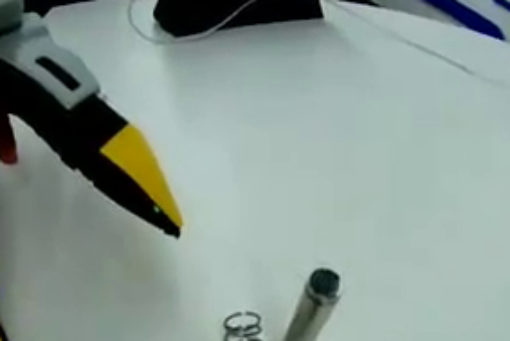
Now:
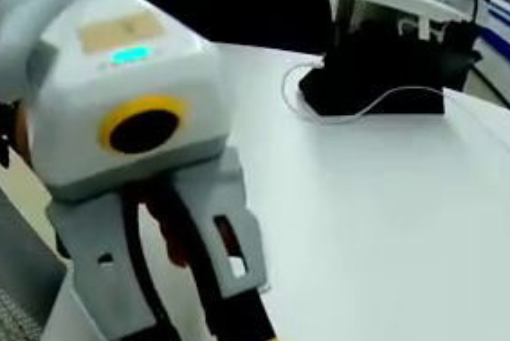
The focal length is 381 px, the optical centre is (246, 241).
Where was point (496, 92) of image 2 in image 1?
hidden
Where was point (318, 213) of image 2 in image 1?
[171, 122]
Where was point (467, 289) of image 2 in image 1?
[369, 167]
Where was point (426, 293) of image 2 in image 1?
[314, 177]
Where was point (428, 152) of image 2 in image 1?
[304, 50]
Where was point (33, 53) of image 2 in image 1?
moved
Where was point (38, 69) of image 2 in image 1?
moved
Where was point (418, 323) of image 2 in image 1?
[309, 211]
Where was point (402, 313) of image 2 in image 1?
[285, 202]
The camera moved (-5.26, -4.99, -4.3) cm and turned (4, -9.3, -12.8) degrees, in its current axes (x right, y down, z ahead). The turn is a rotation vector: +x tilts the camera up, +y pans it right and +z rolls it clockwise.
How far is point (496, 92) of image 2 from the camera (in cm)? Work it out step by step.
Match in image 1: hidden, so can't triangulate
Depth by eye ≈ 286.2 cm
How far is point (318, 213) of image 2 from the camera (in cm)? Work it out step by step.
Match in image 1: (171, 122)
Lens distortion: too large to triangulate
Depth by eye ≈ 31.5 cm
